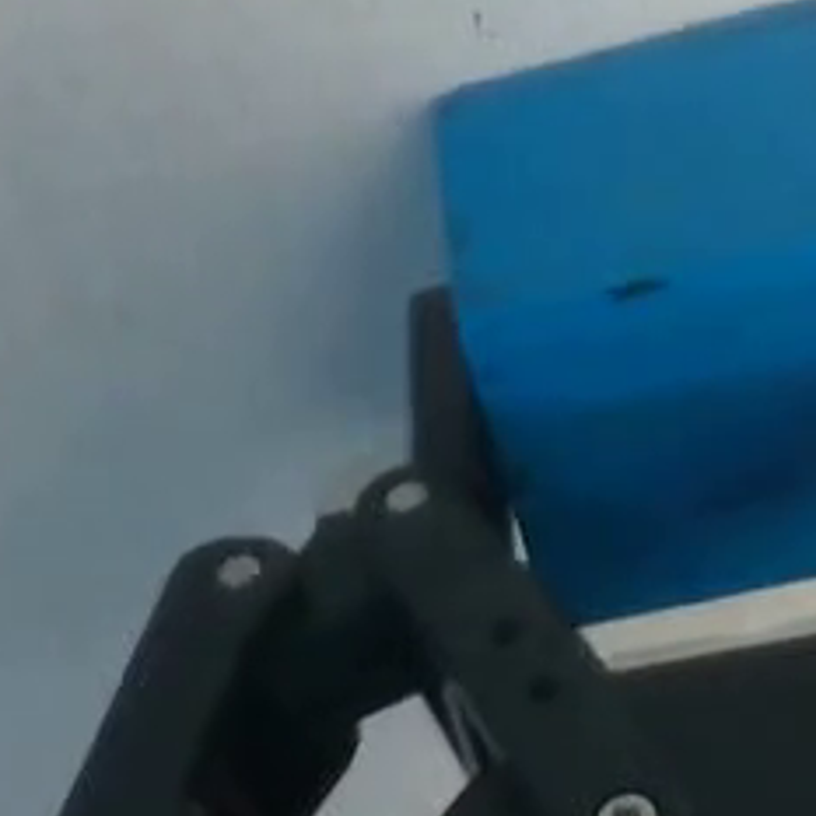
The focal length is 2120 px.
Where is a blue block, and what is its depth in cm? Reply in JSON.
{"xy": [688, 225], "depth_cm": 22.8}
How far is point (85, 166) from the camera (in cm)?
26.8
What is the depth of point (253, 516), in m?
0.307
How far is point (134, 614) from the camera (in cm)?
31.9
